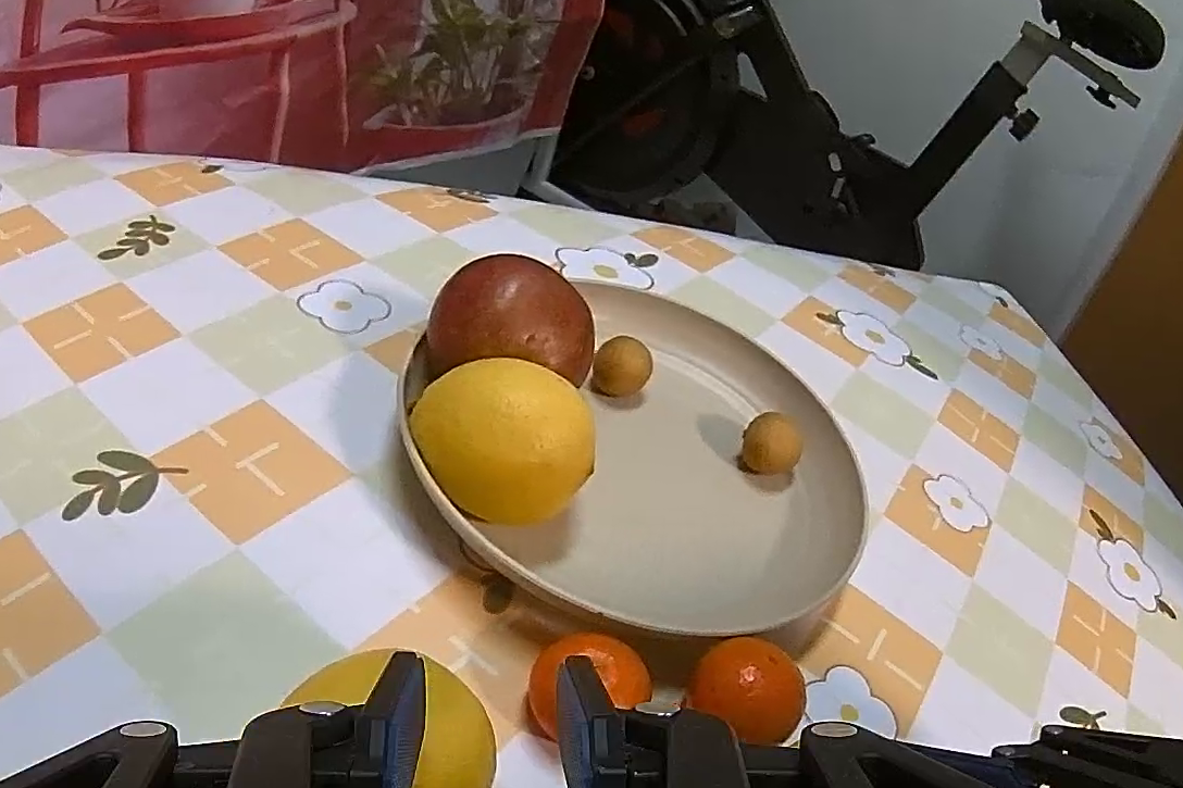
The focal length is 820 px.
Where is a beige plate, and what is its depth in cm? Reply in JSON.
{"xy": [674, 538], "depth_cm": 30.6}
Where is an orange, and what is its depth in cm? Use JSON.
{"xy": [747, 680], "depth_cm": 23.1}
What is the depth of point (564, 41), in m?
1.166
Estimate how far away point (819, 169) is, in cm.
113.4
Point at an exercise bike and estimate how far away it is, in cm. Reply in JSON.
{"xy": [662, 107], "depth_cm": 127.3}
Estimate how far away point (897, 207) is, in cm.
109.3
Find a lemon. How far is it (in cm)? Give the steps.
Position in the image: (499, 430)
Endpoints: (464, 364), (554, 514)
Apparent size = sqrt((554 - 464)^2 + (514 - 364)^2) = 175 px
Real size ≈ 5.8 cm
Depth = focal length * real size / apparent size = 820 * 5.8 / 175 = 27.2 cm
